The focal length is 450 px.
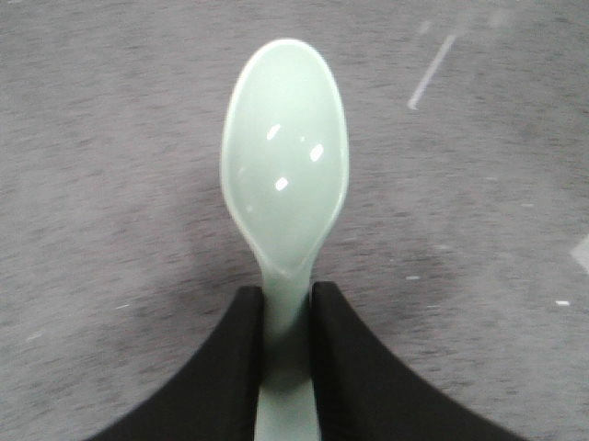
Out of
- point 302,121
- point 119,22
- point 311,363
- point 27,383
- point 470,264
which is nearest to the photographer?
point 311,363

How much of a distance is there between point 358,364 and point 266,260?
0.046 m

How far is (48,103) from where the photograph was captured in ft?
1.062

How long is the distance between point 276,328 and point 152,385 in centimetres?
17.7

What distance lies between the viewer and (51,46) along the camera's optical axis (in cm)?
34.4

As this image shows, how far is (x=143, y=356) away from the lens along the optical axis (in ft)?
0.861

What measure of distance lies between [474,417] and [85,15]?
0.387 meters

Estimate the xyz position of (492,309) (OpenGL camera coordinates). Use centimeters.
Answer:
(12.8, -6.6, -28.2)

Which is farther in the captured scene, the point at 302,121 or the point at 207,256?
the point at 207,256

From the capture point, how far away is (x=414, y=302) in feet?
0.914

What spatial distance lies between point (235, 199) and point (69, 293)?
7.18 inches

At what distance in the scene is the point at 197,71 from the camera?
344mm

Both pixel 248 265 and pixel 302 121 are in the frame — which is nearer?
pixel 302 121

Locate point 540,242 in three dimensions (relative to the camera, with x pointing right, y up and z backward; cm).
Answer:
(16.8, -2.7, -30.2)

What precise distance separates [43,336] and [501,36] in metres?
0.401

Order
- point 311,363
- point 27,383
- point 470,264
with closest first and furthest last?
point 311,363
point 27,383
point 470,264

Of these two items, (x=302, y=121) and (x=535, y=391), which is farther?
(x=535, y=391)

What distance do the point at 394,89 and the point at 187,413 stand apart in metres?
0.317

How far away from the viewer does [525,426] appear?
26.1 cm

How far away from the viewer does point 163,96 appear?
1.093ft

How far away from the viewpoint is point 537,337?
0.279 metres

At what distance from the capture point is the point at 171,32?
35.7 centimetres

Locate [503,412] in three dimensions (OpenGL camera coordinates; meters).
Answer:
(0.126, -0.121, -0.263)
